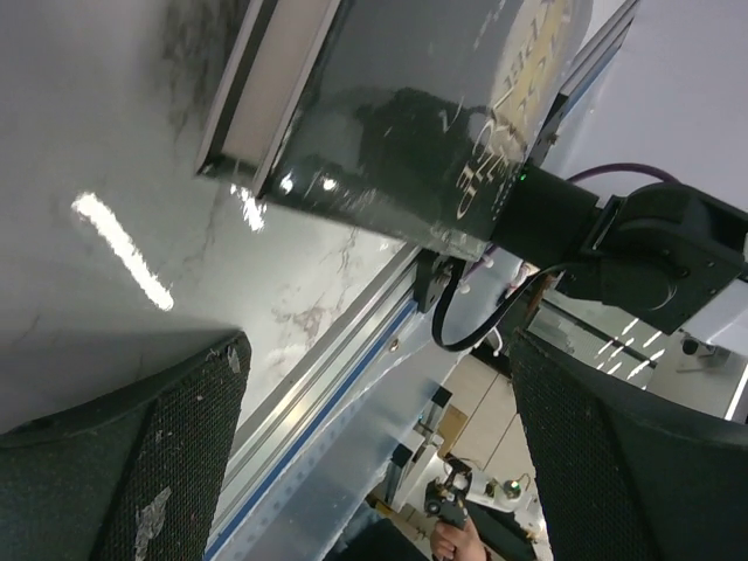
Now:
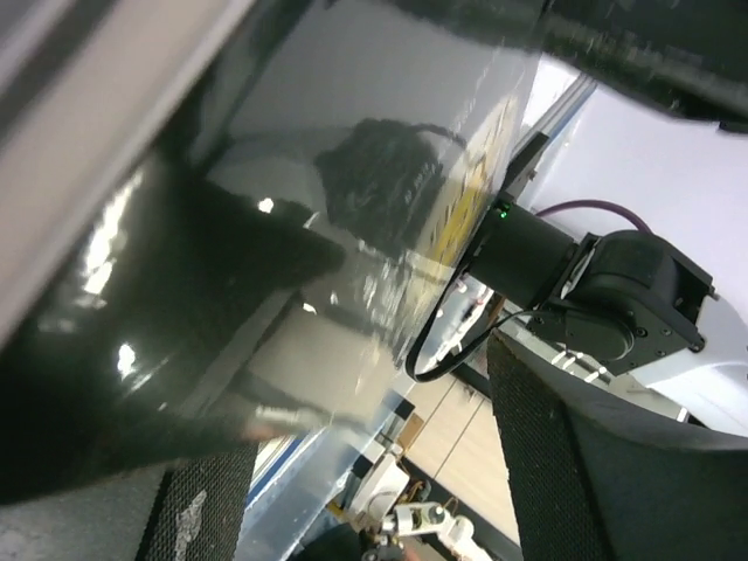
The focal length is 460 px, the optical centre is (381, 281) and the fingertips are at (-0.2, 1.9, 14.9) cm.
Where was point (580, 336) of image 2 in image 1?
[617, 286]
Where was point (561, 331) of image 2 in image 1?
[596, 284]
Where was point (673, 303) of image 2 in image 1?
[711, 235]
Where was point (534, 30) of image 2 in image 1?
out of view
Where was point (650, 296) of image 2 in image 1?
[684, 230]
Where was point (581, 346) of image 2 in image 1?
[619, 299]
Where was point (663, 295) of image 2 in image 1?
[697, 227]
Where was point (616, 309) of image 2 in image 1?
[651, 250]
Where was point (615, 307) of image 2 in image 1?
[649, 249]
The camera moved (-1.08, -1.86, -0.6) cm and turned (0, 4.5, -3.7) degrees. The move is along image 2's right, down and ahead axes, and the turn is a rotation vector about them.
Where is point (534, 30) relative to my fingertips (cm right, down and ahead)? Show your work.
Match in image 1: out of view, so can't triangulate
Depth ≈ 13.2 cm
Right of the camera = (x − centre x) × depth ÷ focal length = (534 − 381) × 13.2 ÷ 460 = 4.4 cm
Down from the camera = (y − centre y) × depth ÷ focal length = (30 − 281) × 13.2 ÷ 460 = -7.2 cm
Offset = (right, down, depth) − fingertips = (4.4, -7.2, 13.2) − (-0.2, 1.9, 14.9) = (4.6, -9.1, -1.7) cm
Would the fingertips close on that exact spot? no
